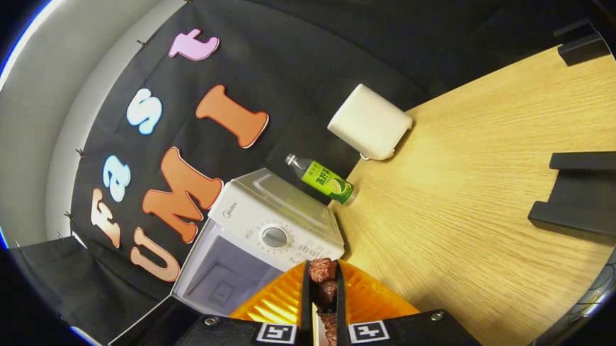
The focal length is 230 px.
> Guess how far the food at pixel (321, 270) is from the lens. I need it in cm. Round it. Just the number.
12
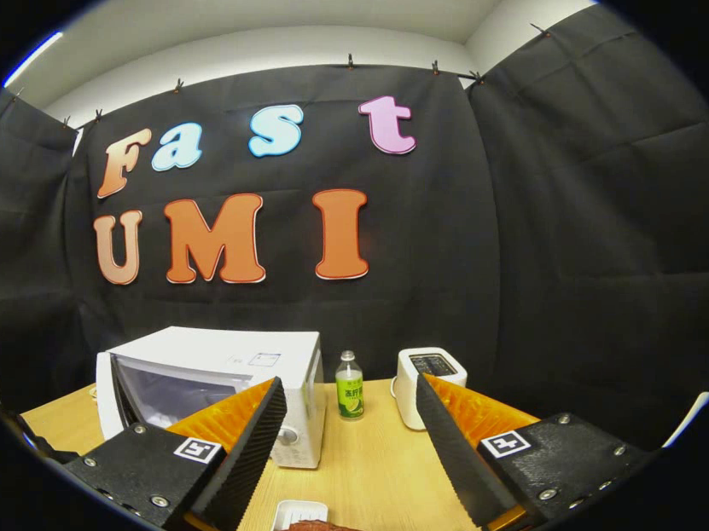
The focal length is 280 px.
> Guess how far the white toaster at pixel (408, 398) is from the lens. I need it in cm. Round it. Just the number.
52
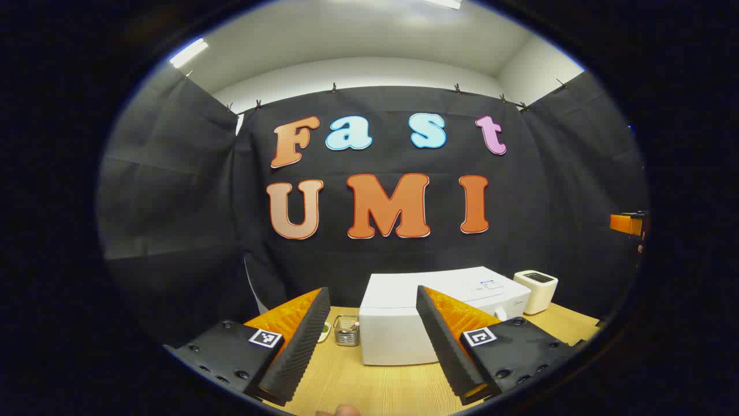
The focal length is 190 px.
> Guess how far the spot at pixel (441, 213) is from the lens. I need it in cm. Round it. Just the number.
77
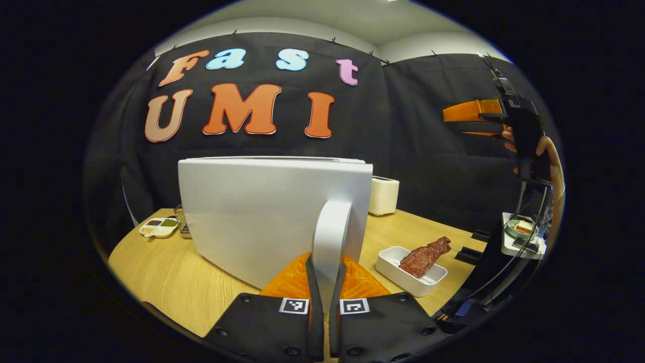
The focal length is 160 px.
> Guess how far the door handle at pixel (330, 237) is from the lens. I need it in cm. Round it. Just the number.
10
